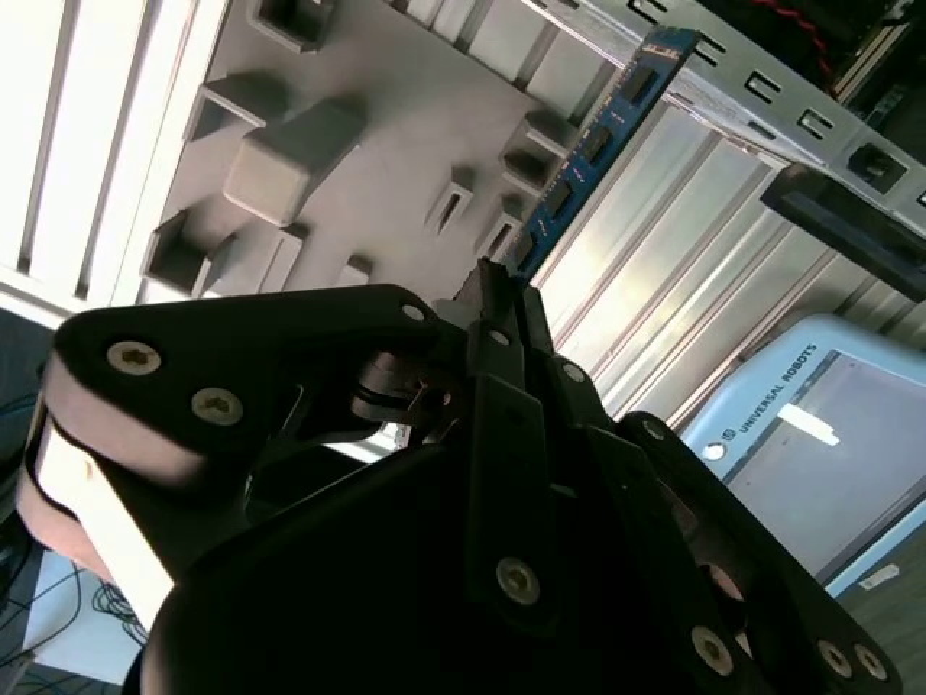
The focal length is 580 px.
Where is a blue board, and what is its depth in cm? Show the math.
Pixel: (657, 61)
Edge pixels: (511, 271), (679, 29)
Span in the image = sqrt((679 - 511)^2 + (271 - 29)^2) = 295 px
Physical span ≈ 7.4 cm
Depth = focal length * physical span / span in the image = 580 * 7.4 / 295 = 14.5 cm
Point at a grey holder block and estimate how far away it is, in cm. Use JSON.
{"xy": [297, 25], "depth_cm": 30.2}
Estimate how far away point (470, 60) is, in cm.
32.1
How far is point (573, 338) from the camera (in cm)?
41.8
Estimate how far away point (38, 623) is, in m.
1.70
